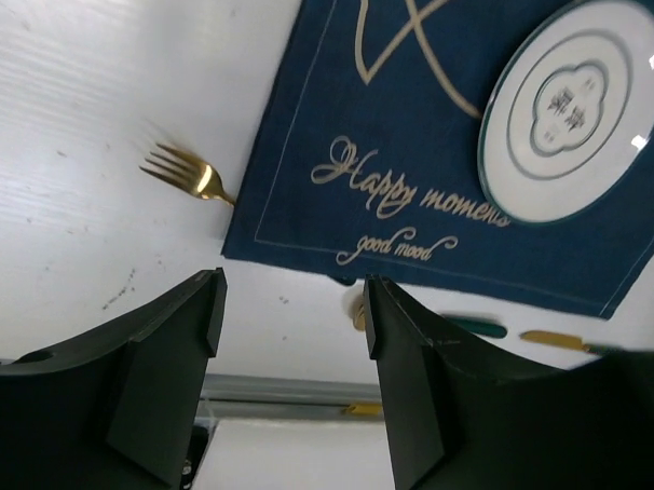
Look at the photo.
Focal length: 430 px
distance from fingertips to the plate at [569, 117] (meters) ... 0.315
